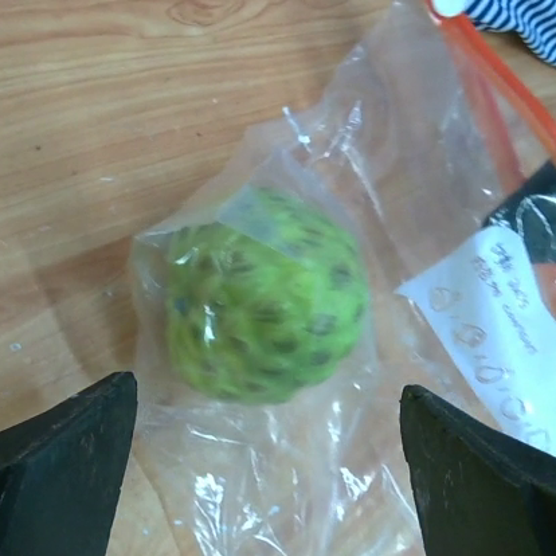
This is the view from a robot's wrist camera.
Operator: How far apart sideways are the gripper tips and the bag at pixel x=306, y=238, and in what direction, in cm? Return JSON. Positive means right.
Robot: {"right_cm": 1.2}
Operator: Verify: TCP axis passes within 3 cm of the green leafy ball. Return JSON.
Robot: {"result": true}
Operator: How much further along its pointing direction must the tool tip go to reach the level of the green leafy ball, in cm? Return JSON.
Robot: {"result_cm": 3.0}
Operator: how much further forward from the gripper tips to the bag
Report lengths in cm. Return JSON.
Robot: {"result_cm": 4.9}
